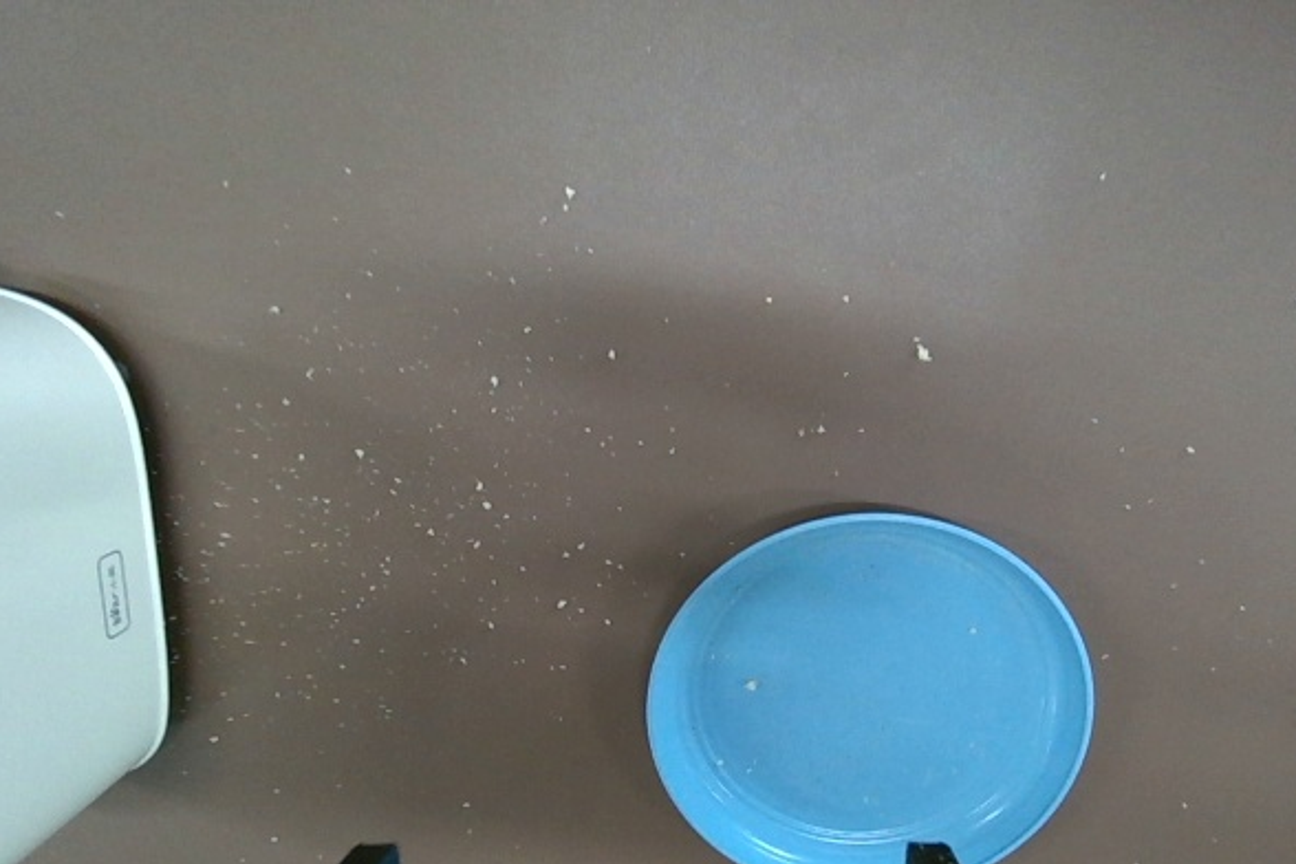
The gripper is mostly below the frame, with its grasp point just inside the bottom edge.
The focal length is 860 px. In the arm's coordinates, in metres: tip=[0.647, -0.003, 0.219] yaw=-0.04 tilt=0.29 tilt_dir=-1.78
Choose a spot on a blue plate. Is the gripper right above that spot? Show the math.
Blue plate: pixel (880, 697)
Going straight down, the gripper lands at: (712, 492)
Error right in the image: about 0.078 m
Error up in the image: about -0.098 m
Image right, in the arm's axes = (cos(yaw), sin(yaw)) = (cos(-0.04), sin(-0.04)) = (0.999, -0.040)
Image up, in the arm's axes = (-sin(yaw), cos(yaw)) = (0.040, 0.999)
Move = error right * image right + error up * image up = 0.078 * (0.999, -0.040) + (-0.098) * (0.040, 0.999) = (0.074, -0.101) m
Goal = tip + move = (0.647, -0.003) + (0.074, -0.101) = (0.721, -0.104) m
Distance to move = sqrt(0.074^2 + (-0.101)^2) = 0.125 m
Lined up (within 0.02 m)? 0.125 >= 0.02, so no
